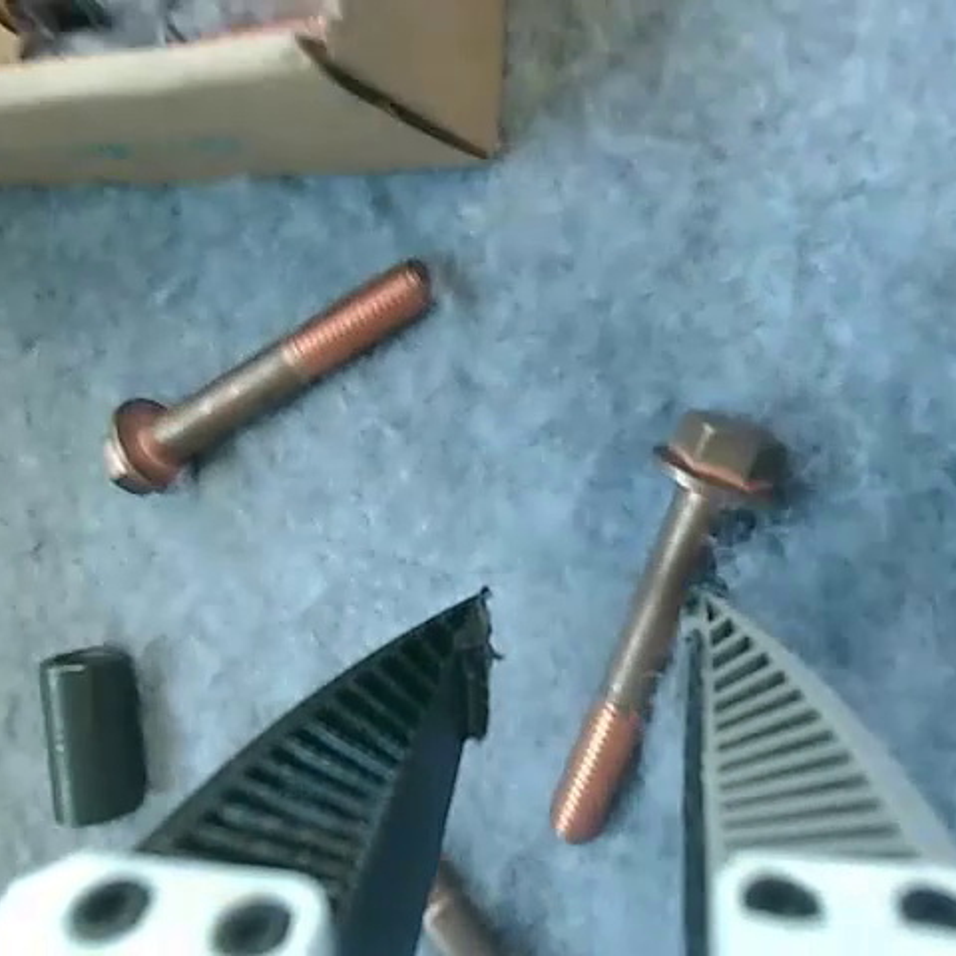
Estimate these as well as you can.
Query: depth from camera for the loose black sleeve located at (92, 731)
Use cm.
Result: 18.7cm
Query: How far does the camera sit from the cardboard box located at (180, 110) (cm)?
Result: 12.6cm
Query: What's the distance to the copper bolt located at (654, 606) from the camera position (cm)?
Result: 13.9cm
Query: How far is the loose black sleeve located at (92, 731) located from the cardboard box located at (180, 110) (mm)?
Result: 127mm
